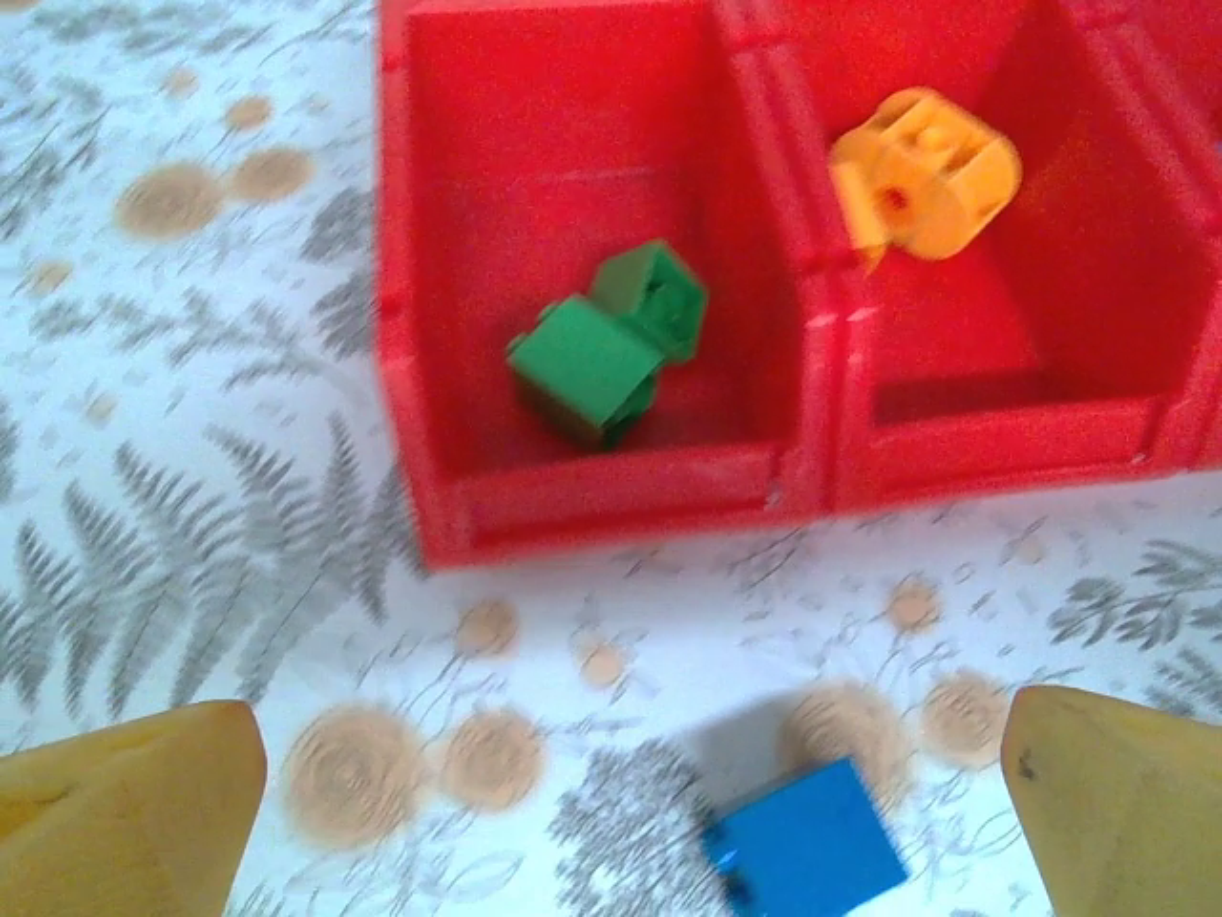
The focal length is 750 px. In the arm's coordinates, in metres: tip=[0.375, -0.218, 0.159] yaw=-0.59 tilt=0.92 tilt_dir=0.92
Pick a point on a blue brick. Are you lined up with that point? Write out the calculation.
Blue brick: at (800, 851)
Spot straight below the gripper: (597, 787)
Offset right in the image ~ 0.050 m
Offset up in the image ~ -0.017 m
Image right, in the arm's axes = (cos(yaw), sin(yaw)) = (cos(-0.59), sin(-0.59)) = (0.831, -0.556)
Image up, in the arm's axes = (-sin(yaw), cos(yaw)) = (0.556, 0.831)
Move = offset right * image right + offset up * image up = 0.050 * (0.831, -0.556) + (-0.017) * (0.556, 0.831) = (0.032, -0.042) m
New position = tip + move = (0.375, -0.218) + (0.032, -0.042) = (0.407, -0.260) m
Length of the move = sqrt(0.032**2 + (-0.042)**2) = 0.053 m
Lined up (within 0.02 m)? 0.053 >= 0.02, so no
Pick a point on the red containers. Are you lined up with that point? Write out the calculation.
Red containers: at (611, 507)
Spot straight below the gripper: (597, 787)
Offset right in the image ~ 0.003 m
Offset up in the image ~ 0.073 m
Image right, in the arm's axes = (cos(yaw), sin(yaw)) = (cos(-0.59), sin(-0.59)) = (0.831, -0.556)
Image up, in the arm's axes = (-sin(yaw), cos(yaw)) = (0.556, 0.831)
Move = offset right * image right + offset up * image up = 0.003 * (0.831, -0.556) + 0.073 * (0.556, 0.831) = (0.043, 0.059) m
New position = tip + move = (0.375, -0.218) + (0.043, 0.059) = (0.418, -0.159) m
Length of the move = sqrt(0.043**2 + 0.059**2) = 0.073 m
Lined up (within 0.02 m)? 0.073 >= 0.02, so no
